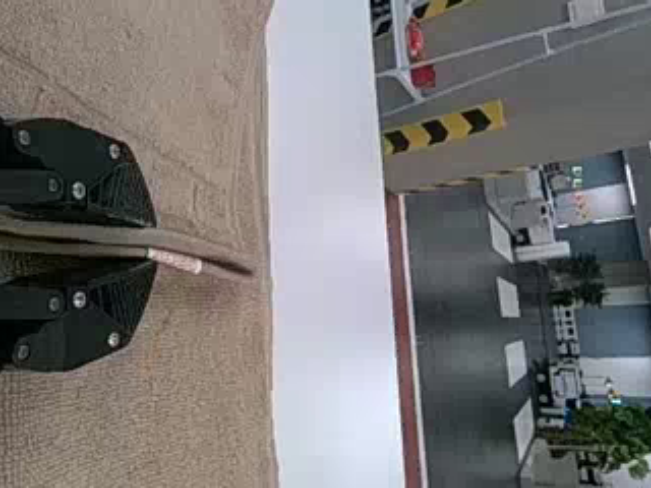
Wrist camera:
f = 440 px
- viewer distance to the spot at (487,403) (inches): 184
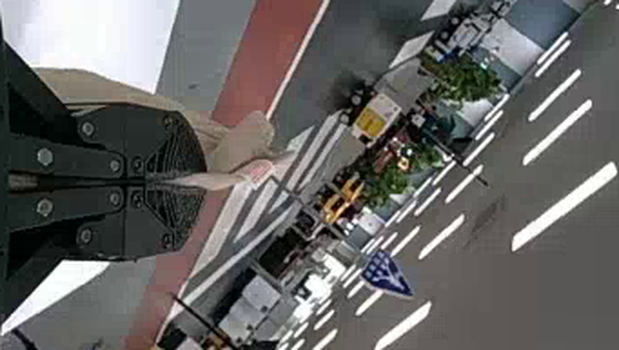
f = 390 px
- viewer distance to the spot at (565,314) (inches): 100
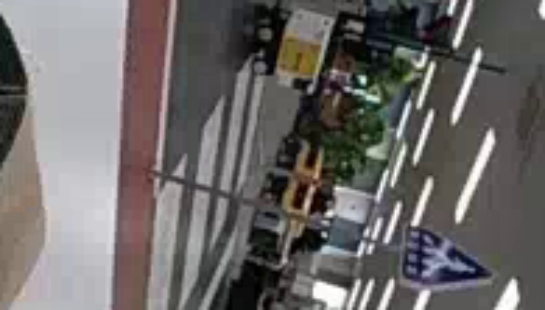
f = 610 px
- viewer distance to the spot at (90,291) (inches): 30
